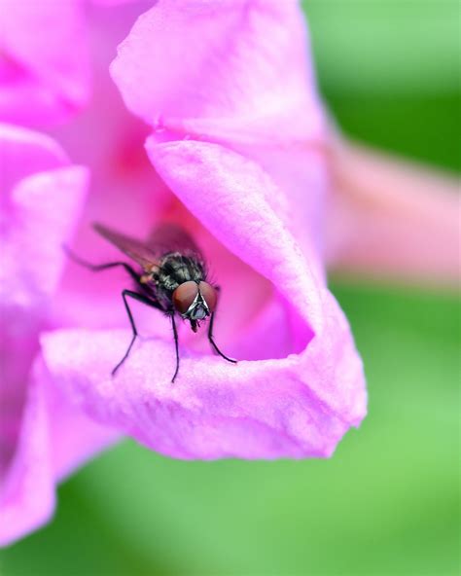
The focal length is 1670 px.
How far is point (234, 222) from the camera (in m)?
0.075
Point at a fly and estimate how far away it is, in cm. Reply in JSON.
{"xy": [163, 280], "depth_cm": 8.1}
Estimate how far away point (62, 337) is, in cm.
8.1
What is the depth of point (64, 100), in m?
0.087
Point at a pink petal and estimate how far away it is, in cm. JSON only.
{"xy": [211, 382], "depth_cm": 7.5}
